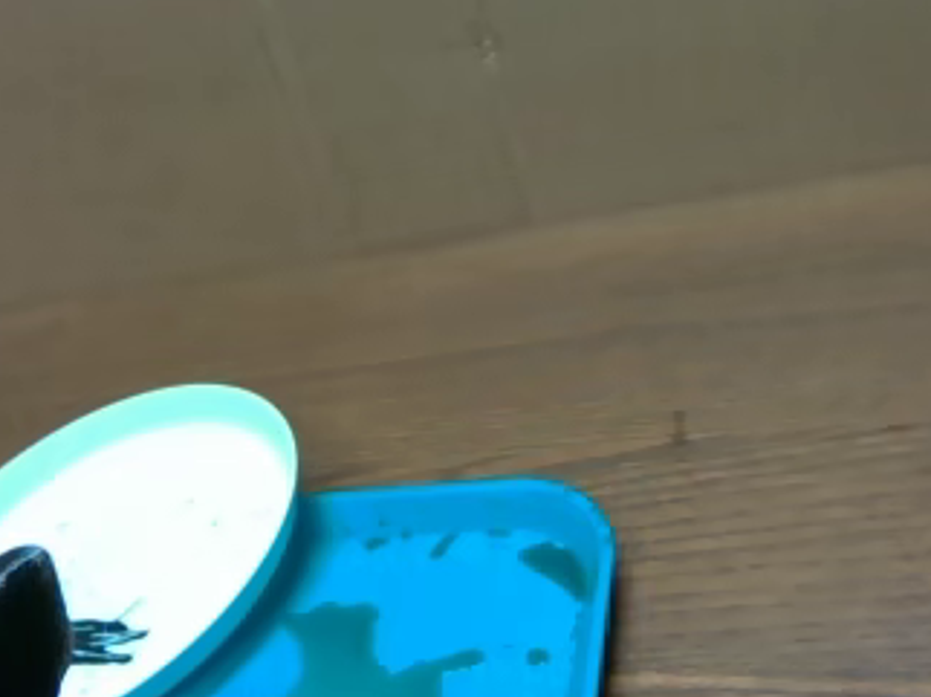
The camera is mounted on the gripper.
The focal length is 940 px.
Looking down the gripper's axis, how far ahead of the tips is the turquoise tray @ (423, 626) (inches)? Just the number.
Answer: 7.4
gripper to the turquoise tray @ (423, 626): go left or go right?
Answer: left
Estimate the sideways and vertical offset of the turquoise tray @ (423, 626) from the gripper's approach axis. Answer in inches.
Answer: left: 1.3, down: 7.8
